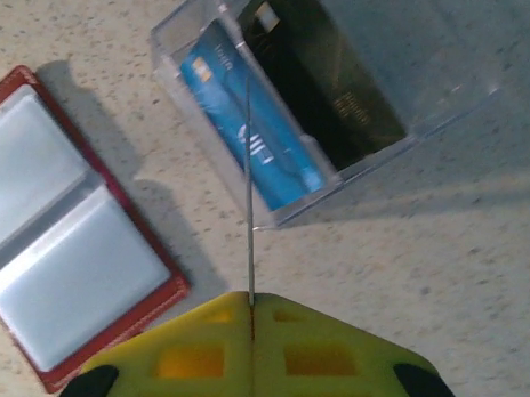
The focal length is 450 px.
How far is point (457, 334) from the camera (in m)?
0.23
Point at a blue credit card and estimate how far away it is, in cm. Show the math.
Position in the image: (284, 171)
Endpoints: (196, 43), (300, 196)
Span in the image = √((300 - 196)² + (196 - 43)²) = 185 px
Actual span ≈ 8.4 cm
Depth = focal length · actual span / span in the image = 450 · 8.4 / 185 = 20.4 cm
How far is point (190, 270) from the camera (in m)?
0.24
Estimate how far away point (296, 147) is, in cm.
19.0
